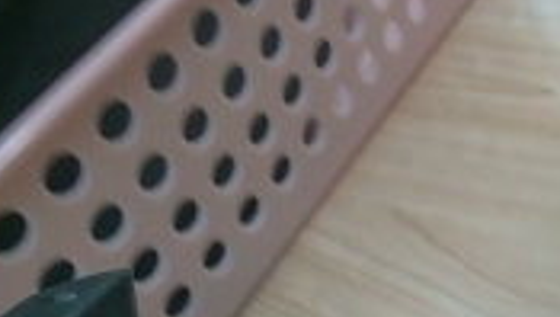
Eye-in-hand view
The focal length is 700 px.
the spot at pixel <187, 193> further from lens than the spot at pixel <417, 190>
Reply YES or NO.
NO
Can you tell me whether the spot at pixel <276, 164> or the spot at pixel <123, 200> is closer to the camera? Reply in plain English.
For the spot at pixel <276, 164> versus the spot at pixel <123, 200>, closer to the camera is the spot at pixel <123, 200>.
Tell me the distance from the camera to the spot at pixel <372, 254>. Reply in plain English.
From the lens, the spot at pixel <372, 254> is about 0.190 metres away.
